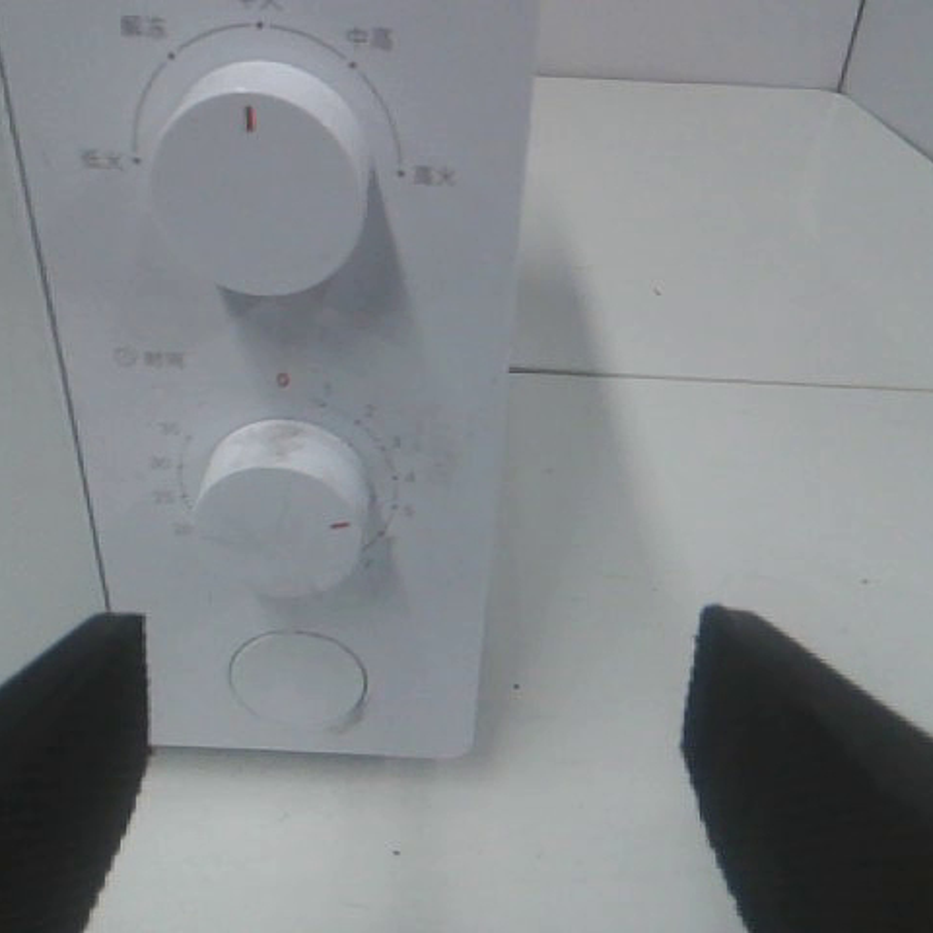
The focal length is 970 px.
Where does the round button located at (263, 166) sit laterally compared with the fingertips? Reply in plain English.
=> Should be 2.4 centimetres to the left.
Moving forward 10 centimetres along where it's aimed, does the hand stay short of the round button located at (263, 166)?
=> nope
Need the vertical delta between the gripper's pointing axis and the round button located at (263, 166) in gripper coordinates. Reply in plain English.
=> Shift 5.5 centimetres up to line up.
